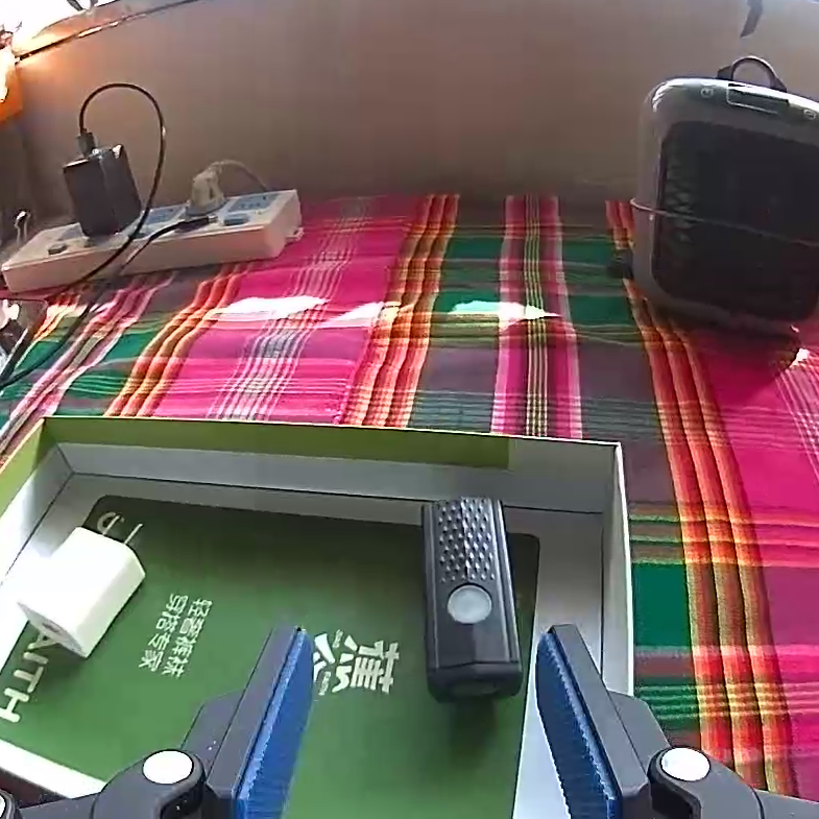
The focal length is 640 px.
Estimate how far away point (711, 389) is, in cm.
28.4
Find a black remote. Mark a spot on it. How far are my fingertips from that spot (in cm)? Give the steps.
Where the fingertips would meet: pixel (425, 658), depth ~ 12.9 cm
Black remote: pixel (472, 641), depth ~ 17.5 cm
Ahead = object depth - fingertip depth = 17.5 - 12.9 = 4.6 cm
Right of the fingertips ~ 1.3 cm
Down from the fingertips ~ 0.8 cm
Total distance = sqrt(ahead**2 + right**2 + down**2) = sqrt(4.6**2 + 1.3**2 + 0.8**2) = 4.8 cm
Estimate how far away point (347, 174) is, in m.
0.512
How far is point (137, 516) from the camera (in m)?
0.249
